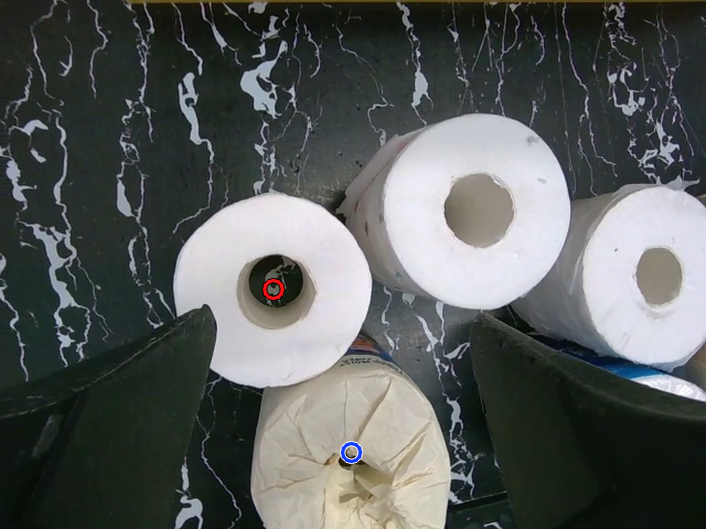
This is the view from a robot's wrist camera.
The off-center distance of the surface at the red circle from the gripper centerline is 5.4cm left.
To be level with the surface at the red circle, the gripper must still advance 11.7cm.
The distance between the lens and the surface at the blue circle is 23.0cm.
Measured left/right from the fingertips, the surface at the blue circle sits 0.5cm right.
